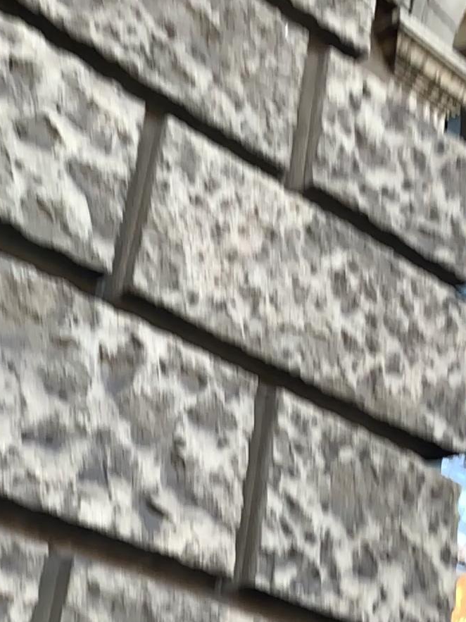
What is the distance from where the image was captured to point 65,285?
88.7 inches

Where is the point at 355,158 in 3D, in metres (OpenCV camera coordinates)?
(0.32, -0.40, 2.94)

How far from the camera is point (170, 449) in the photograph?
232 cm

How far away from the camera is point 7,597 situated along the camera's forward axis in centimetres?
198

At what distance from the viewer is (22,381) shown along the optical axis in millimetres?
2132

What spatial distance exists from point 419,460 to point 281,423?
470 mm

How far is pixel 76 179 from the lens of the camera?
2.32 meters

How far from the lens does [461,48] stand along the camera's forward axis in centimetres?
420

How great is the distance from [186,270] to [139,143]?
30 cm

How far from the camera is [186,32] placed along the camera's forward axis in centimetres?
269

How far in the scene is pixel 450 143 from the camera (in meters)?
3.37

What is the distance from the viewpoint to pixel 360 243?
2872 mm

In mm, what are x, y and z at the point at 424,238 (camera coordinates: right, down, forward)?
(524, -199, 3065)

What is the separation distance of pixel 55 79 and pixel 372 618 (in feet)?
4.51

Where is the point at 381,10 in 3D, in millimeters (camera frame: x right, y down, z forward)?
(435, -873, 3244)
